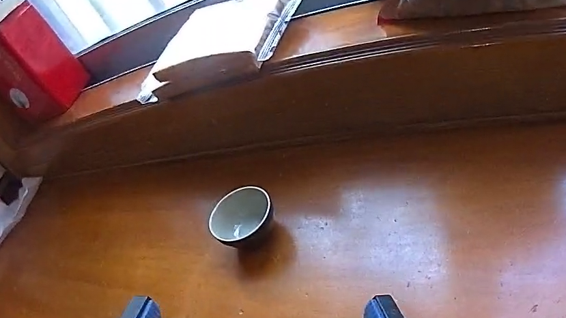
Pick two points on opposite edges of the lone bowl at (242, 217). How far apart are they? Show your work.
Physical size ≈ 6.3 cm
Edges: (213, 237), (269, 196)
Size in pixels = √((269 − 213)² + (237 − 196)²) = 69 px
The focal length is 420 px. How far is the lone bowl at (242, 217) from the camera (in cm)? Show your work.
Distance from the camera = focal length × physical size ÷ size in pixels = 420 × 6.3 ÷ 69 = 38.3 cm
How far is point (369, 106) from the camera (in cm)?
38.4
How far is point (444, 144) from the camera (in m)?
0.36
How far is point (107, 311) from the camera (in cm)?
41.5
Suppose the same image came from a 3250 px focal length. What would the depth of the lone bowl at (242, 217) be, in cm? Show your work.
Distance from the camera = focal length × physical size ÷ size in pixels = 3250 × 6.3 ÷ 69 = 296.7 cm
